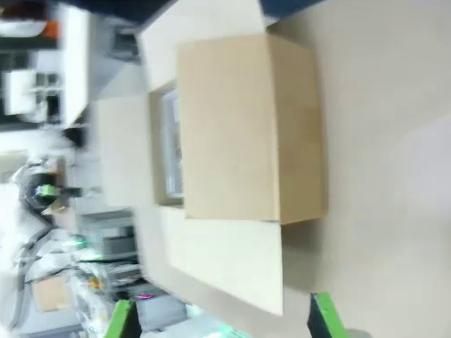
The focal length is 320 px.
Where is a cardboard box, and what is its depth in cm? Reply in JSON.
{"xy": [250, 111], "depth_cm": 38.3}
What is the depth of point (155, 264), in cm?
97.4
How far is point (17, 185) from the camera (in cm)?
78.4
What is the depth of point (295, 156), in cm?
39.4
